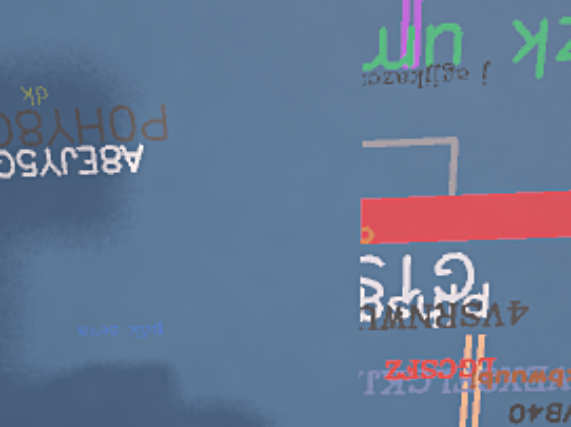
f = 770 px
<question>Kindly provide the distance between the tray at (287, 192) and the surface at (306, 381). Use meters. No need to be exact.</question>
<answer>The vector from the tray at (287, 192) to the surface at (306, 381) has a length of 0.05 m.</answer>
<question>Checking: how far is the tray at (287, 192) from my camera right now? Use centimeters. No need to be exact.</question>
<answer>The tray at (287, 192) sits 17 cm from the camera.</answer>
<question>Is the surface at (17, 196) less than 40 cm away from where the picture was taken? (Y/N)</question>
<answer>Y</answer>
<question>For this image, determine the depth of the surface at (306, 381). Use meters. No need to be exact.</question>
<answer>From where the picture was taken, the surface at (306, 381) is about 0.19 m away.</answer>
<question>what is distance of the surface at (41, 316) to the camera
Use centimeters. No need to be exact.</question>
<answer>The surface at (41, 316) appears at a camera distance of 18 cm.</answer>
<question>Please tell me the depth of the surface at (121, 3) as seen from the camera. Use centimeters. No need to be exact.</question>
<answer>The distance from the camera to the surface at (121, 3) is 16 cm.</answer>
